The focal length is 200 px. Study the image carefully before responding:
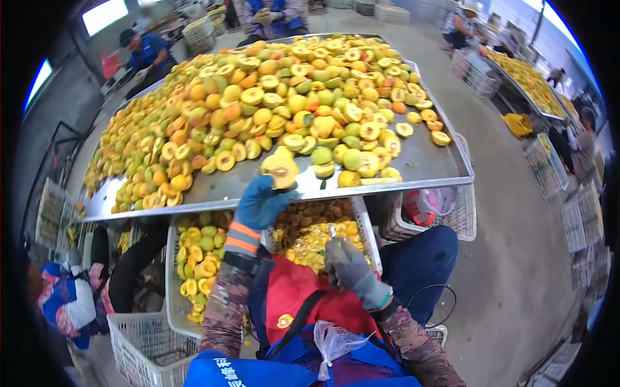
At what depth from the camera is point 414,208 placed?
0.794 metres

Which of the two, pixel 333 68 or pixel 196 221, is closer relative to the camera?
pixel 333 68

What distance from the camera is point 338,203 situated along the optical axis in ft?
2.669

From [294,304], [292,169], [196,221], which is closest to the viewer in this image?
[292,169]

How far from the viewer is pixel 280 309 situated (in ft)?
1.433

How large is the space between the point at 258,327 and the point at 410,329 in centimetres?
37.4

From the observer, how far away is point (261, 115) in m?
0.541

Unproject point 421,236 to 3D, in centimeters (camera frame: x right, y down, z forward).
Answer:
(27.0, 9.4, 45.1)

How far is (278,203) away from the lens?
0.390 metres

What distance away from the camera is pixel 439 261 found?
37.9 cm

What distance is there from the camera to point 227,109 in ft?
1.604

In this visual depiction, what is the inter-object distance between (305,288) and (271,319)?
0.415ft

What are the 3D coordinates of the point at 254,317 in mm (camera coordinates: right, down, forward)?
(-164, 312, 444)

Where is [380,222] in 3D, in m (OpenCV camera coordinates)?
(0.299, 0.104, 0.884)

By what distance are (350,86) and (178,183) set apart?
0.667 m

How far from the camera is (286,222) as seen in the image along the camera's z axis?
0.799 meters

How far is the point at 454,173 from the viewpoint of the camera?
52.9 cm

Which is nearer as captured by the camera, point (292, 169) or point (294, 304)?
point (292, 169)

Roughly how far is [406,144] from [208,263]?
0.792m

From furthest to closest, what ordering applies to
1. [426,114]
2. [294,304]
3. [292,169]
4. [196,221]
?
[196,221]
[426,114]
[294,304]
[292,169]

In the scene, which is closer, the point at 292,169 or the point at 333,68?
the point at 292,169

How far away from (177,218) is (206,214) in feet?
0.518

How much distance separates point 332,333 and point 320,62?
2.746ft
